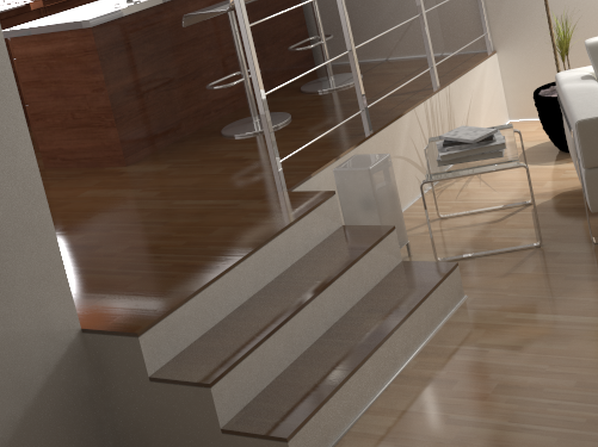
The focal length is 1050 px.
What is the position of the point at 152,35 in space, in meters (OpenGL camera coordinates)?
(-0.80, 1.01, -5.62)

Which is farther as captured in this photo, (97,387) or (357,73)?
(357,73)

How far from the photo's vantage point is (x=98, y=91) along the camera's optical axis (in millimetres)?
5412

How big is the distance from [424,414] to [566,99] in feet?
5.33

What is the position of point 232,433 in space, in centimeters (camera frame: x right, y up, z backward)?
(-20, -62, -337)

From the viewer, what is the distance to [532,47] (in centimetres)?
606

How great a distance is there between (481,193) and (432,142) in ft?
1.78

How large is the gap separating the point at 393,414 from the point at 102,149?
2628 mm

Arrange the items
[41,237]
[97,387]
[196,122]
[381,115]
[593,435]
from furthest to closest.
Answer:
[196,122] > [381,115] > [97,387] > [41,237] > [593,435]

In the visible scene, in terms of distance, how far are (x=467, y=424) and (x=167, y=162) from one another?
8.29 ft

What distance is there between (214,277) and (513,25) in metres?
3.11

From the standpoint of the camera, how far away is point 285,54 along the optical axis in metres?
6.61

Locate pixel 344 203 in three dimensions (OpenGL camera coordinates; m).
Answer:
(0.20, 0.09, -4.57)

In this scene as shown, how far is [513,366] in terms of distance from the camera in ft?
11.9

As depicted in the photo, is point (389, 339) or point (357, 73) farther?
point (357, 73)

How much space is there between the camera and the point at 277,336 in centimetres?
362

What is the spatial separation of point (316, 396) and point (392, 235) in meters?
0.98

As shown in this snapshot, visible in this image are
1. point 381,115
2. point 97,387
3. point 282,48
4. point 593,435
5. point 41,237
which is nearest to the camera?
point 593,435

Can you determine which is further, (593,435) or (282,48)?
(282,48)

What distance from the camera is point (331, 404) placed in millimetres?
3436

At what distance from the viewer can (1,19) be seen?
6903 mm

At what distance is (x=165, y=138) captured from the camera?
5.74 m

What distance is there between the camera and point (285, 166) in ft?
15.9
